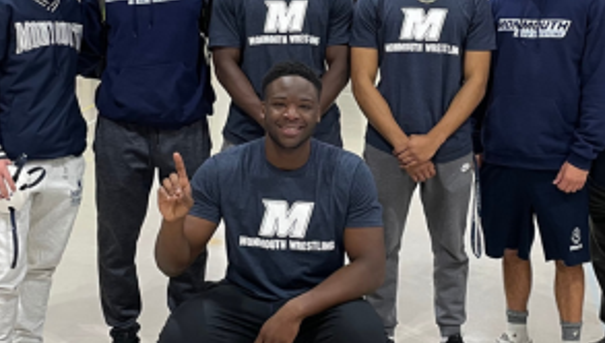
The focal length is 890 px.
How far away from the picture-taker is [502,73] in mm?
3249

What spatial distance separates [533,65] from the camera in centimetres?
318

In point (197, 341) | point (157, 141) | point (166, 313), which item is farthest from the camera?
point (166, 313)

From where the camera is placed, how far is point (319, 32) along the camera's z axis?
10.4 feet

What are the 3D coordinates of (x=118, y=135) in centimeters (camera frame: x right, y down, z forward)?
(-67, -13, 326)

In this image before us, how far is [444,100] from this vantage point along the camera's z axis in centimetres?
323

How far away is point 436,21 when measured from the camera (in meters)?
3.17

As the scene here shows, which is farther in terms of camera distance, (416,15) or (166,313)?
(166,313)

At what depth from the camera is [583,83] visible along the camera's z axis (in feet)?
10.4

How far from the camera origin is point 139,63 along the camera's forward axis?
10.4ft

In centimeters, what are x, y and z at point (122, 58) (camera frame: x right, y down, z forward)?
(-65, -41, 319)

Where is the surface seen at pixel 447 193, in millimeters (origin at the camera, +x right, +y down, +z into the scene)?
(529, 78, 3290)

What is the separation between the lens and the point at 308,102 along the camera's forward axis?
267 cm

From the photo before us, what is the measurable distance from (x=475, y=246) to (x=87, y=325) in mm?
1698

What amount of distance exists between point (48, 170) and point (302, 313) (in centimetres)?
107

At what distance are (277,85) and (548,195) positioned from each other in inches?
45.7

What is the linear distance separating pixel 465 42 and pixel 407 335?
1.31 metres

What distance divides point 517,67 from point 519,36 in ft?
0.37

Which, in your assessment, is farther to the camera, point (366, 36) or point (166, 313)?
point (166, 313)

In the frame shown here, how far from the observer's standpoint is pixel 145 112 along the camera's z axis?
3185 mm

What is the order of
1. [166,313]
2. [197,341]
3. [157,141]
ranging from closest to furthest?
[197,341] → [157,141] → [166,313]

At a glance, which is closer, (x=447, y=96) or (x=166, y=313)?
(x=447, y=96)

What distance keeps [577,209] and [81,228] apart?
10.4 feet
